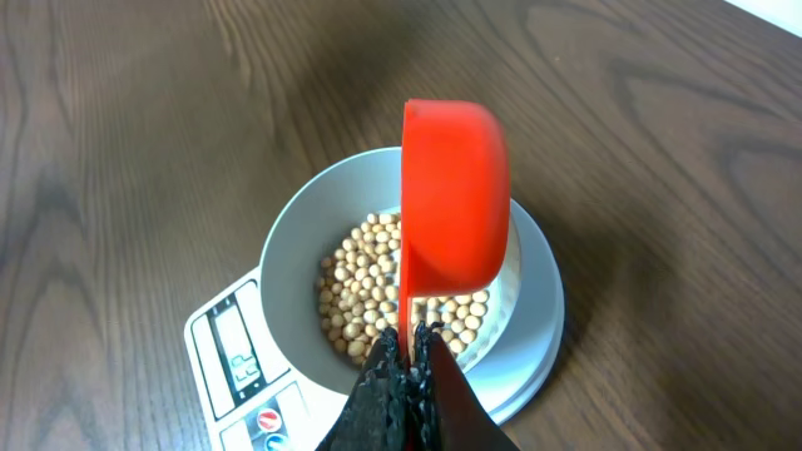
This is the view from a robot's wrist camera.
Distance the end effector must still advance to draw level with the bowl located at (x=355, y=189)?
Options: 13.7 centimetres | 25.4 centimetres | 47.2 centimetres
13.7 centimetres
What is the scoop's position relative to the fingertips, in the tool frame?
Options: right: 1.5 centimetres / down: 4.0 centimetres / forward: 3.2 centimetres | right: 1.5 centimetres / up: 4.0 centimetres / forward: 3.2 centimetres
right: 1.5 centimetres / up: 4.0 centimetres / forward: 3.2 centimetres
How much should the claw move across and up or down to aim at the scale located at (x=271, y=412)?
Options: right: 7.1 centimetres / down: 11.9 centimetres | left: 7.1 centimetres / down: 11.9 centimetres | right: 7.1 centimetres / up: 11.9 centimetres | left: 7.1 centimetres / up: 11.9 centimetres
left: 7.1 centimetres / down: 11.9 centimetres
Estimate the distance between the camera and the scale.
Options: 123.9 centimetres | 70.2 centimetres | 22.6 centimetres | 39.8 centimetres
22.6 centimetres
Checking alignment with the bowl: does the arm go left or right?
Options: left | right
left
